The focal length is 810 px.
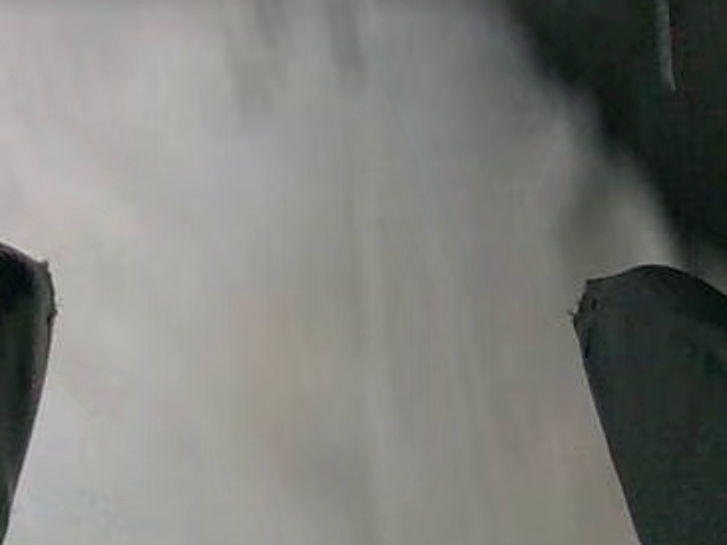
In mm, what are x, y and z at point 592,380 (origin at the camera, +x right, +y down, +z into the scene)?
(28, 14, 107)

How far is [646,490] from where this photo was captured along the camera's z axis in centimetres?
9.3

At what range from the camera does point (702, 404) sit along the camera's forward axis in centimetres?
8.1

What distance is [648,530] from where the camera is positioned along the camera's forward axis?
0.093 metres

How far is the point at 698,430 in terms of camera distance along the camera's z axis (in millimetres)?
82

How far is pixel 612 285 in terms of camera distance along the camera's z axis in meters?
0.101

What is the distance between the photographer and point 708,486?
0.265 ft

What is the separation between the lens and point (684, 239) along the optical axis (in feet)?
1.072

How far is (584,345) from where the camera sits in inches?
4.37

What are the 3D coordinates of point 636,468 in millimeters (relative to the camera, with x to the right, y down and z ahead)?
(30, 22, 95)

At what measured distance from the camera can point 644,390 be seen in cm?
9.2
